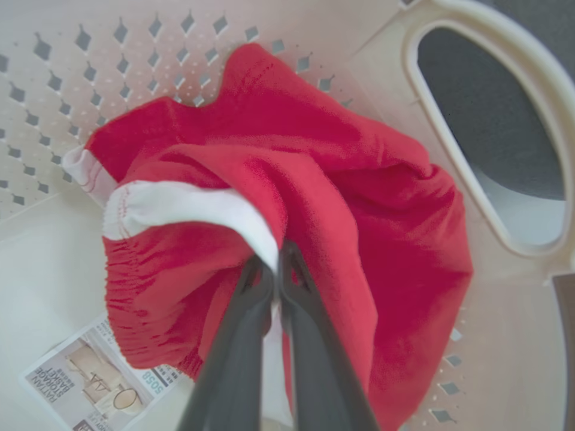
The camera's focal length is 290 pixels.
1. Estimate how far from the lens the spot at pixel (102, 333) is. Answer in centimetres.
18.4 cm
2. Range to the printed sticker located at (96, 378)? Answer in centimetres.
17.8 cm
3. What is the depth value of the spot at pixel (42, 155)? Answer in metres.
0.130 m
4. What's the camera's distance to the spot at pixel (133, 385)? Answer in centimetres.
18.8 cm
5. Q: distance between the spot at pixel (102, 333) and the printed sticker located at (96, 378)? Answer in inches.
1.0 in
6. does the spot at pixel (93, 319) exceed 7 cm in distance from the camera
yes
